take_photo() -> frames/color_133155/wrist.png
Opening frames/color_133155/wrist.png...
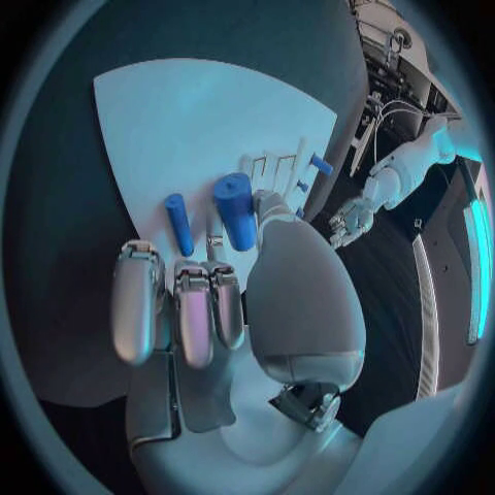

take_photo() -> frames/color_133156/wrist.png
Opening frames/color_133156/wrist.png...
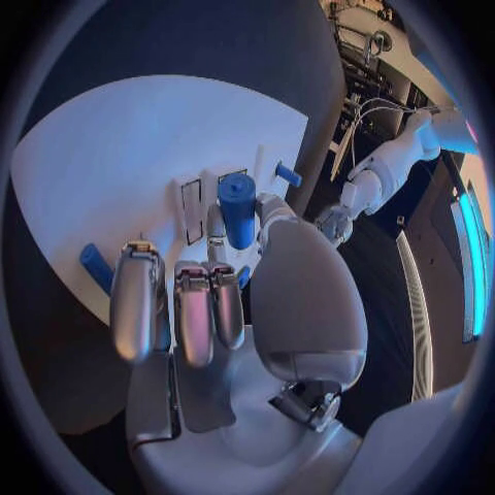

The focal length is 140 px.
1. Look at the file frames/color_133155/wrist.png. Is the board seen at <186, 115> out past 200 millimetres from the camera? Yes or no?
No
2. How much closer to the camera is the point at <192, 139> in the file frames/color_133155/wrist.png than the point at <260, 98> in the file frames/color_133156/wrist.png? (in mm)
37 millimetres
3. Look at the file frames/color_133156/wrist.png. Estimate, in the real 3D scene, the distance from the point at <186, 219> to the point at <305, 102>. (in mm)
270 millimetres
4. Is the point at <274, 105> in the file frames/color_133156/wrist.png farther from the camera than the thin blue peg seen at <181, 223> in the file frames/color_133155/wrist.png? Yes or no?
Yes
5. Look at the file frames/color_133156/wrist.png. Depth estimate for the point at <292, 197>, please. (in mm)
401 millimetres
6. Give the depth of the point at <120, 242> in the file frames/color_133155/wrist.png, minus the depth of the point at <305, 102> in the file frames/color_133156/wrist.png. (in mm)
-112 millimetres
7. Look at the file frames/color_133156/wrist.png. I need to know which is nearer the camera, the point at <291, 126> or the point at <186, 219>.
The point at <186, 219>
